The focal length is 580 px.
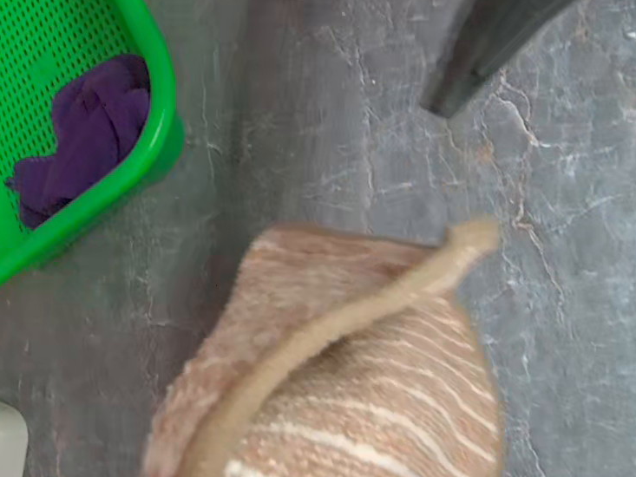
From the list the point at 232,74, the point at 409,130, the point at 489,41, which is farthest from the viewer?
the point at 232,74

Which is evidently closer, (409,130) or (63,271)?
(409,130)

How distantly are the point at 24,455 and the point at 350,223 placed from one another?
330mm

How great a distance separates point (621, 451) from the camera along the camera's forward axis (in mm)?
371

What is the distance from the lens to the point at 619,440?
1.220 ft

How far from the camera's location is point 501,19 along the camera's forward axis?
155 mm

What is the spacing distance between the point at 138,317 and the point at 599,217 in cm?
32.0

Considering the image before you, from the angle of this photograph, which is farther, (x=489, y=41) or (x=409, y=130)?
(x=409, y=130)

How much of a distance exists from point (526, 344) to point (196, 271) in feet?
0.743

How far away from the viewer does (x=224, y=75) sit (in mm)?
462

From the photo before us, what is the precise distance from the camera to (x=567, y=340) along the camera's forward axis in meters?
0.384

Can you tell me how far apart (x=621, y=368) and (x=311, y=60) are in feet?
0.879

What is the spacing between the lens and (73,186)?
15.73 inches

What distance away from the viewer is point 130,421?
1.451 feet

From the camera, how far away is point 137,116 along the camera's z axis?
0.378 metres

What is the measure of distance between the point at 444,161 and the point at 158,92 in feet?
0.634

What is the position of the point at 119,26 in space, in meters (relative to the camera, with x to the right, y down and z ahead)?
(-0.178, -0.177, 0.490)

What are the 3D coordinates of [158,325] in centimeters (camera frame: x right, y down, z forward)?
(-12.9, 6.5, 44.8)

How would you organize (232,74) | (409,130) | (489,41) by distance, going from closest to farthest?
(489,41) < (409,130) < (232,74)

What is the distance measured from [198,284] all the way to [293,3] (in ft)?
0.706

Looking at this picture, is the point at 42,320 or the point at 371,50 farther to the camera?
the point at 42,320

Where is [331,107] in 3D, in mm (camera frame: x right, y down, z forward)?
(5, -89, 437)

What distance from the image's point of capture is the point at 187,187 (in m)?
0.457
